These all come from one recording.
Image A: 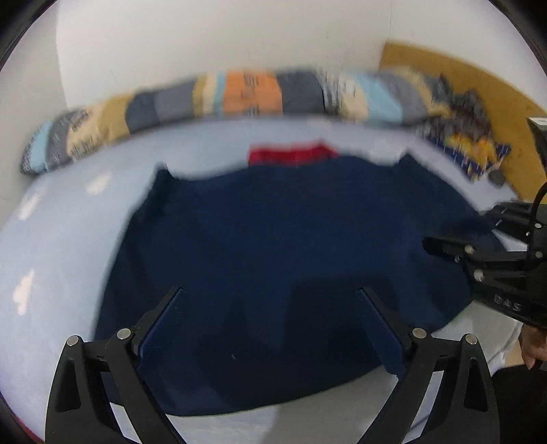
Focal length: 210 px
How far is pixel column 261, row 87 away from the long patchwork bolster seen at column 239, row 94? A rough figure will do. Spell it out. seven centimetres
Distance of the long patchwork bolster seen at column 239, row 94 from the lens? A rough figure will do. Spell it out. fifty centimetres
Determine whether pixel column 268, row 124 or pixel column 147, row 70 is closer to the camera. pixel column 268, row 124
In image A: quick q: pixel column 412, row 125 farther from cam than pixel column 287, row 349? yep
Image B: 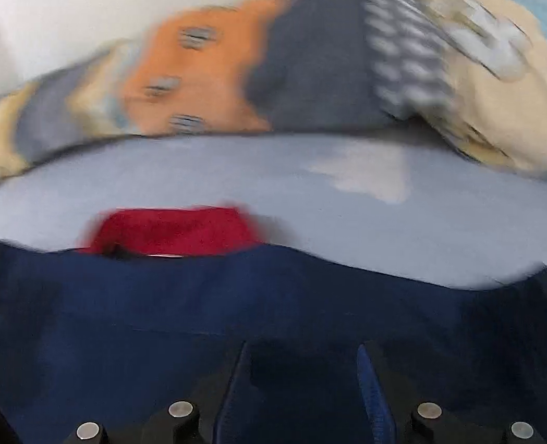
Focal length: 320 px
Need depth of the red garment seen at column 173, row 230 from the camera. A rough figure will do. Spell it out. twenty-four centimetres
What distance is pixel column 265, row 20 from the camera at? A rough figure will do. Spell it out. thirty-three centimetres
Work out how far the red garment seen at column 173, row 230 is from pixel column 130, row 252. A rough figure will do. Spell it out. four centimetres
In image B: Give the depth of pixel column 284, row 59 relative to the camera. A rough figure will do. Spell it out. twenty-eight centimetres
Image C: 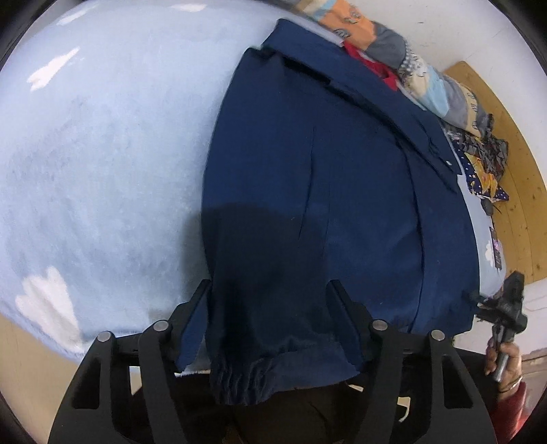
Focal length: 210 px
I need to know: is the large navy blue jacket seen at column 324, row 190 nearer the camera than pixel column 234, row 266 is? nope
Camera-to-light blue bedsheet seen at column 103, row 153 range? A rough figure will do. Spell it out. eleven centimetres
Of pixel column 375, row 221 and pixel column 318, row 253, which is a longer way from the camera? pixel column 375, row 221
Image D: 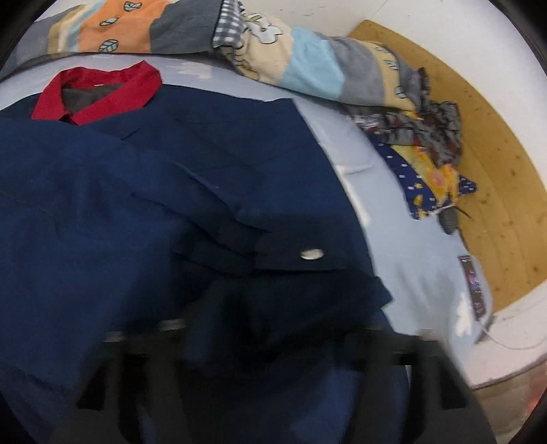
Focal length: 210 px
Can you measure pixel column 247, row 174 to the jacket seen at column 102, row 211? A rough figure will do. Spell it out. eleven centimetres
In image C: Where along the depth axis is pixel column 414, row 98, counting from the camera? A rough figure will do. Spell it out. fifty-four centimetres
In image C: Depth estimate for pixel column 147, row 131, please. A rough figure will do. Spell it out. twelve centimetres
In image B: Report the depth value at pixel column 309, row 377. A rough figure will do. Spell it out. fourteen centimetres
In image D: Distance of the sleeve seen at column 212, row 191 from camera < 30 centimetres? yep
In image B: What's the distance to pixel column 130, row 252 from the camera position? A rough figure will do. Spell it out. twenty-four centimetres
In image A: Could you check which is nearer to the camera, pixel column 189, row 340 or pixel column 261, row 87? pixel column 189, row 340
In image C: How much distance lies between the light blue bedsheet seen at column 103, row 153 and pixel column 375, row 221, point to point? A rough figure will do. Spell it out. twenty-four centimetres
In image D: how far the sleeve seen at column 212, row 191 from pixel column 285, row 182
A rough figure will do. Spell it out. seven centimetres
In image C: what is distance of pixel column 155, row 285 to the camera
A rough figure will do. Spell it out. eleven centimetres
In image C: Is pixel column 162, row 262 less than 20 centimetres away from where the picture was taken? yep
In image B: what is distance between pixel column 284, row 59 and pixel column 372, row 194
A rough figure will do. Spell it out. fifteen centimetres
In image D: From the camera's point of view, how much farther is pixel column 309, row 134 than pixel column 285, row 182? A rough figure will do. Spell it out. four centimetres
